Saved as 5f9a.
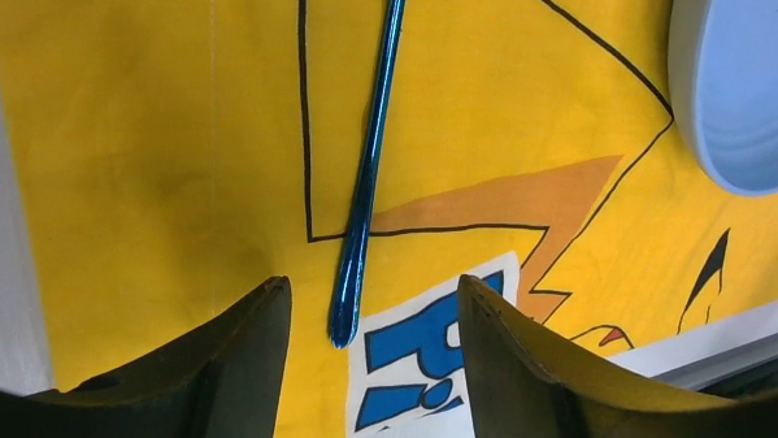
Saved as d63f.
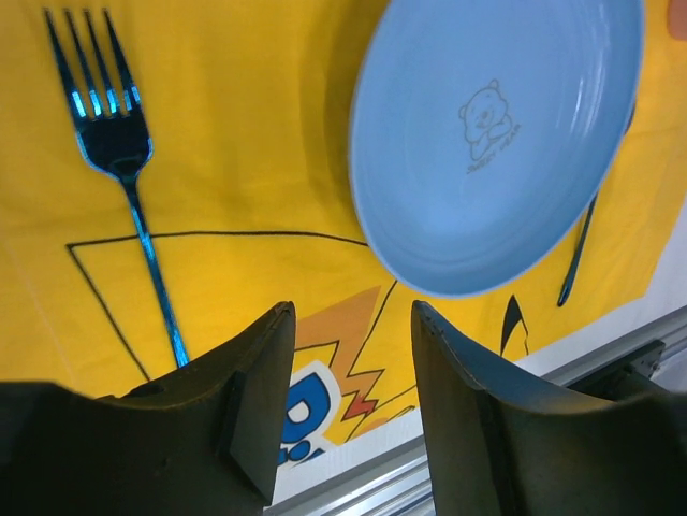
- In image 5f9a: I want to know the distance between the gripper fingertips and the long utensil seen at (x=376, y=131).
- Around 4.5 centimetres to the long utensil seen at (x=376, y=131).
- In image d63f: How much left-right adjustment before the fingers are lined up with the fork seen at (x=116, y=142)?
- That's 8.9 centimetres to the left.
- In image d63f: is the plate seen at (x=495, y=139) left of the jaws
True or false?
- false
